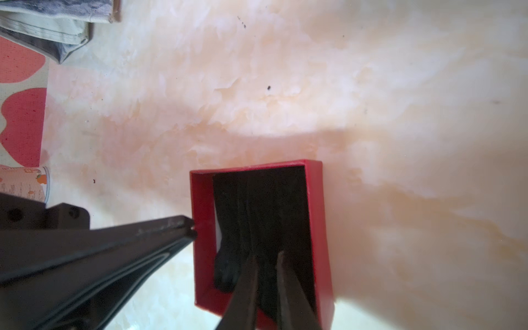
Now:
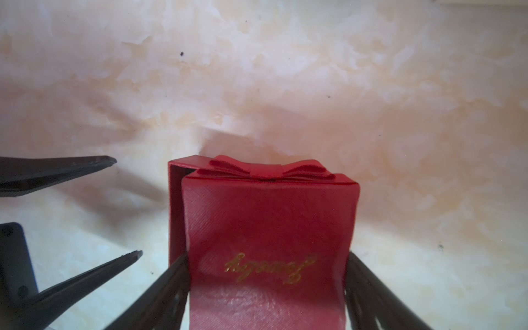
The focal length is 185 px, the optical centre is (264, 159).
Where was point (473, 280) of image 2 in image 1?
out of view
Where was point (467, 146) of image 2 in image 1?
out of view
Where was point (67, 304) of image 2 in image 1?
moved
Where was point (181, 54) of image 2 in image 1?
[268, 88]
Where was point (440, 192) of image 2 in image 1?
out of view
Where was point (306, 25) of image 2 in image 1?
[435, 17]
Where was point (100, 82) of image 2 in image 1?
[194, 128]
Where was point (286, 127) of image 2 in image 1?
[415, 156]
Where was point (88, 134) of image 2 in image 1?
[181, 176]
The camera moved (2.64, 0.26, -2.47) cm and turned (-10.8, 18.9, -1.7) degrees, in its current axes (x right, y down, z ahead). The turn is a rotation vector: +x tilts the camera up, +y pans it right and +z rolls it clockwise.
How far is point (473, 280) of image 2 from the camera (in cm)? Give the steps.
In image 1: out of view, so can't triangulate
Depth ≈ 12.8 cm
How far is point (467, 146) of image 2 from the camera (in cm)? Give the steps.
In image 1: out of view, so can't triangulate
Depth ≈ 11.9 cm
